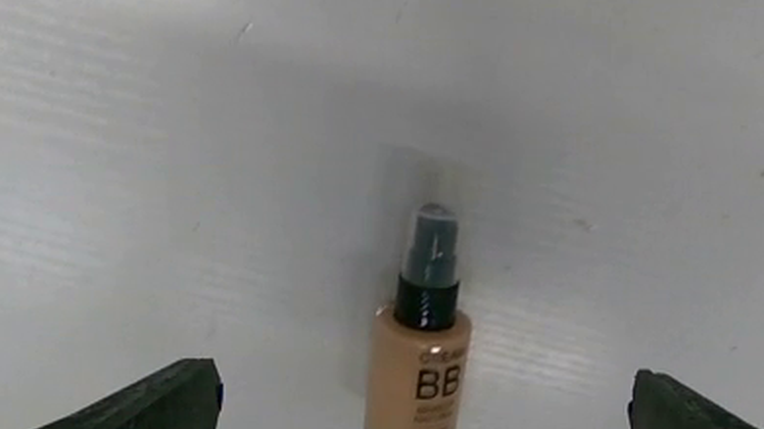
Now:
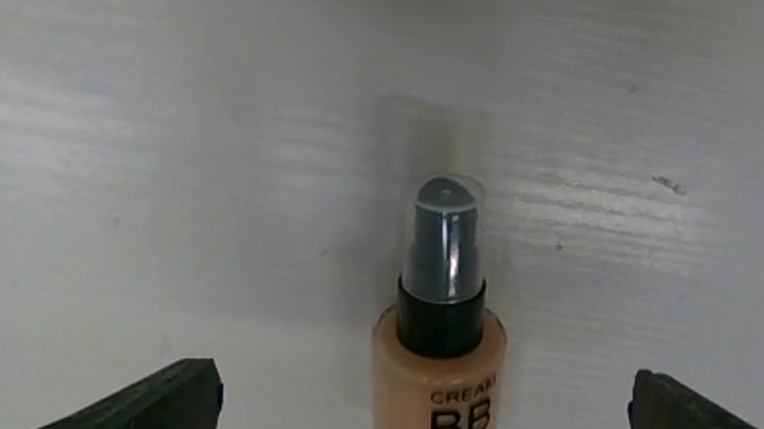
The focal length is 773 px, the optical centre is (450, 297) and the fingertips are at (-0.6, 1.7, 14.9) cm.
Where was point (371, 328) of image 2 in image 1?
[367, 318]
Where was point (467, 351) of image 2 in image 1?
[445, 328]
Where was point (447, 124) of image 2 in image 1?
[434, 172]
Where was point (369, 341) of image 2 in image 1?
[365, 327]
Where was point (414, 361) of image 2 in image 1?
[406, 332]
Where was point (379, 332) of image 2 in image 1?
[375, 317]
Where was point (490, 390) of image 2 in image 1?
[461, 359]
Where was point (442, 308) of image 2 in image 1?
[431, 291]
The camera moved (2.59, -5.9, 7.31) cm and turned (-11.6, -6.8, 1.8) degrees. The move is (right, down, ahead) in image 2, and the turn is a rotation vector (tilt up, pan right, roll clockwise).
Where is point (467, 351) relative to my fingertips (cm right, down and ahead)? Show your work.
In image 1: (445, 328)
Lens distortion: small
With the camera's turn undone = (445, 328) rotated by (11.6, 6.8, -1.8) degrees = (536, 169)
Shift in y = 169 - 351 = -182 px
Pixels from centre = 169 - 297 = -128 px
Depth = (focal length · move down - pixels from centre · move ahead) / shift = (773 · (-5.9) - (-128) · 7.31) / (-182) = (-4560.7 - (-935.68)) / (-182) = -3625.02 / (-182) = 19.9 cm
Right of the camera = (x - centre x) · depth / focal length = (467 - 450) · 19.9 / 773 = 0.4 cm
Down from the camera = (y - centre y) · depth / focal length = (351 - 297) · 19.9 / 773 = 1.4 cm
Offset = (right, down, depth) - fingertips = (0.4, 1.4, 19.9) - (-0.6, 1.7, 14.9) = (1.0, -0.3, 5.0) cm
If I closed now, would that point be between the fingertips? no
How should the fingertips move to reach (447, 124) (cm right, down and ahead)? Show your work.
In image 1: (434, 172)
Lens distortion: small
With the camera's turn undone = (434, 172) rotated by (11.6, 6.8, -1.8) degrees = (521, 2)
Shift in y = 2 - 124 = -122 px
Pixels from centre = 2 - 297 = -295 px
Depth = (focal length · move down - pixels from centre · move ahead) / shift = (773 · (-5.9) - (-295) · 7.31) / (-122) = (-4560.7 - (-2156.45)) / (-122) = -2404.25 / (-122) = 19.7 cm
Right of the camera = (x - centre x) · depth / focal length = (447 - 450) · 19.7 / 773 = -0.1 cm
Down from the camera = (y - centre y) · depth / focal length = (124 - 297) · 19.7 / 773 = -4.4 cm
Offset = (right, down, depth) - fingertips = (-0.1, -4.4, 19.7) - (-0.6, 1.7, 14.9) = (0.5, -6.1, 4.8) cm
If I closed now, would that point be between the fingertips? no
